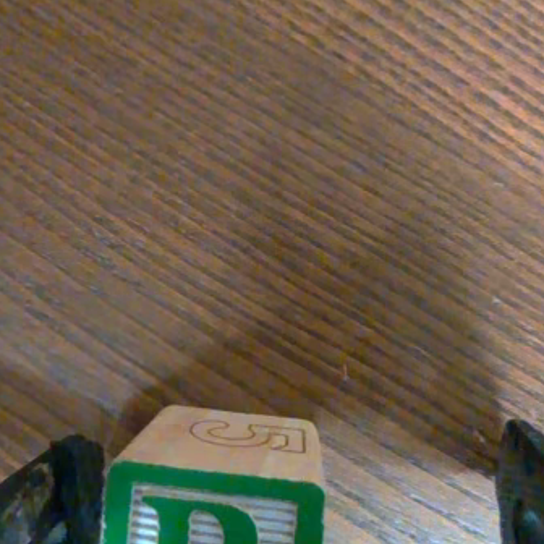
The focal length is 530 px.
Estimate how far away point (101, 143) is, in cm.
11.0
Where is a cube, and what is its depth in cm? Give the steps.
Location: (214, 493)
Edge pixels: (107, 486), (323, 486)
Span in pixels = 323 - 107 = 216 px
Physical span ≈ 3.2 cm
Depth = focal length * physical span / span in pixels = 530 * 3.2 / 216 = 7.9 cm
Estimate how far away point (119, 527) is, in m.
0.076
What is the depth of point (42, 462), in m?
0.079
